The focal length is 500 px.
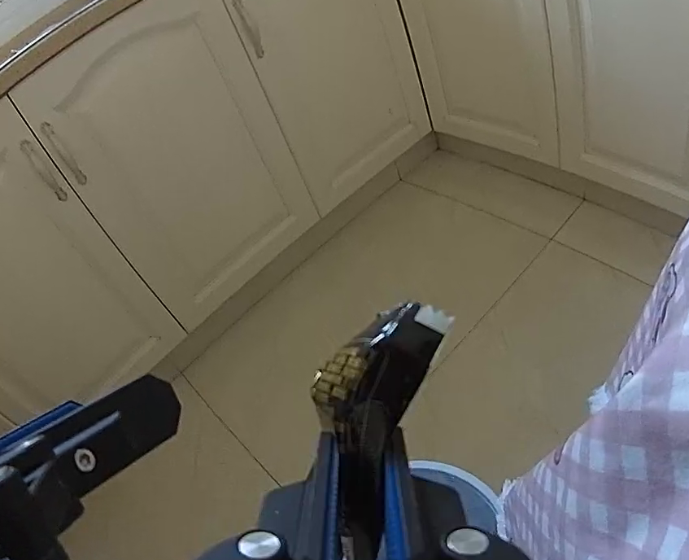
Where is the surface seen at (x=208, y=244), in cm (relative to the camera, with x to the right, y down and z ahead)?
(-29.3, -7.9, 105.8)

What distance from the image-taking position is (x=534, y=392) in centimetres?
85.1

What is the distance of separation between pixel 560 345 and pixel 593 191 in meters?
0.422

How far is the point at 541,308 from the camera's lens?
38.01 inches

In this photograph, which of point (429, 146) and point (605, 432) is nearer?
point (605, 432)

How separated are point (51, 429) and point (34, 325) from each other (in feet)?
3.039

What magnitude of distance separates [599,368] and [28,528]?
94.3cm

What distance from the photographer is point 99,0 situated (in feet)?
2.317

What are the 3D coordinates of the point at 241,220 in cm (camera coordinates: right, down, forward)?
(-22.8, -13.4, 109.4)

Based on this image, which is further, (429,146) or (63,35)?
(429,146)

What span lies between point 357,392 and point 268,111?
100.2 centimetres

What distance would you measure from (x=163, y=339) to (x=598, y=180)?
3.469 ft

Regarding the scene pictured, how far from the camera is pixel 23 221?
0.762 metres

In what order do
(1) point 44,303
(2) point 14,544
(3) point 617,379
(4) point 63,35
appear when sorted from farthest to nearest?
(1) point 44,303
(4) point 63,35
(3) point 617,379
(2) point 14,544

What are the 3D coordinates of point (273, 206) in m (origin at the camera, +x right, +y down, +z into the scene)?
(-0.162, -0.169, 1.136)

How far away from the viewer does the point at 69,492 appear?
92 millimetres

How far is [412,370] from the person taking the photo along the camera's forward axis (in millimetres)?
108

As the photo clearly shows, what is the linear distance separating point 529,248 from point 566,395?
38.0 cm

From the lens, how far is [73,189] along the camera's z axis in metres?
0.807

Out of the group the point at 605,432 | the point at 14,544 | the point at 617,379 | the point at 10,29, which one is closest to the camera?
the point at 14,544

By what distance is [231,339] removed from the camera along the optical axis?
116.9 cm

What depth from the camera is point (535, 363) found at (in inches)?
35.08

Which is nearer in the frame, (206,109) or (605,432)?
(605,432)
